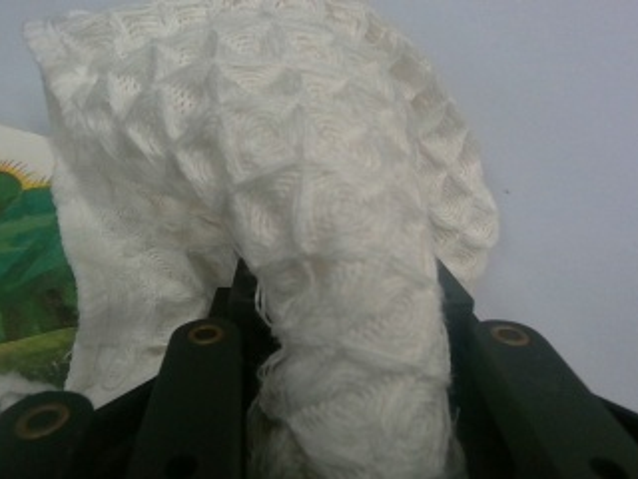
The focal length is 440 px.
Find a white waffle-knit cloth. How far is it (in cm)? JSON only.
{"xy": [262, 142], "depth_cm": 7.8}
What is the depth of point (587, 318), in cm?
12.4
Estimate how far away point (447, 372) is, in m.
0.071
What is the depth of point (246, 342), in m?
0.078
